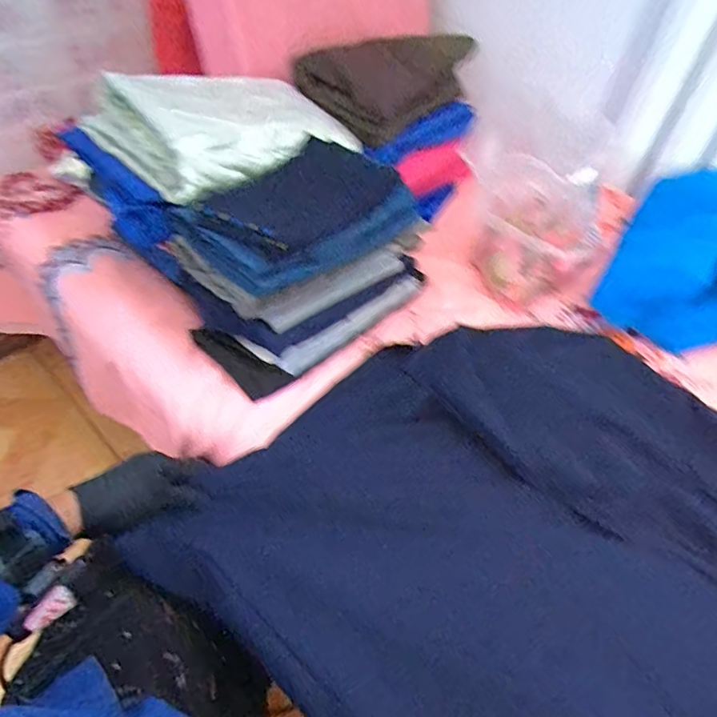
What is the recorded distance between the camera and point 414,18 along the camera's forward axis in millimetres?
1216

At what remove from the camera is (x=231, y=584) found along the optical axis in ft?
1.587

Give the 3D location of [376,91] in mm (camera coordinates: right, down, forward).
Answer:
(28, -418, 814)

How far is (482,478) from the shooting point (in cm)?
53.6

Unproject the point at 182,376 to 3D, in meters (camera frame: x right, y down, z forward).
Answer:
(-0.225, 0.023, 0.666)

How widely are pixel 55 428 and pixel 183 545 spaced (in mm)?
802

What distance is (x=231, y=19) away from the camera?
895mm

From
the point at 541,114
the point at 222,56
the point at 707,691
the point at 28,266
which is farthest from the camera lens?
the point at 541,114

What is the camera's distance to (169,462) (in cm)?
48.6

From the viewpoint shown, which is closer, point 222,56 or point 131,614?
point 131,614

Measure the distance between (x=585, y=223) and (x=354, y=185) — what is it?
358 millimetres

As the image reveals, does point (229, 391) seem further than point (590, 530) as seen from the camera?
Yes

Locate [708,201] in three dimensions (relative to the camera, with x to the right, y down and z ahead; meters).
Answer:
(0.570, -0.256, 0.845)

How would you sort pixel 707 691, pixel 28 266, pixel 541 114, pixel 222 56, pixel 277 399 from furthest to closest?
pixel 541 114, pixel 222 56, pixel 28 266, pixel 277 399, pixel 707 691

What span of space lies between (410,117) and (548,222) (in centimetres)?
27.9

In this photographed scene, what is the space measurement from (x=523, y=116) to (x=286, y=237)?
73.8 cm

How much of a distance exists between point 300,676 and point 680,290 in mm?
676

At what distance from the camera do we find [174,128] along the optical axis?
2.088ft

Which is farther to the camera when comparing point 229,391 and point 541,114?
point 541,114

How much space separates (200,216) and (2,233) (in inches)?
15.83

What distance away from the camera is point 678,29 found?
32.71 inches

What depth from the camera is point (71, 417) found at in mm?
1128

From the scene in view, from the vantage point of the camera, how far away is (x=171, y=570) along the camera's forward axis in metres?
0.473
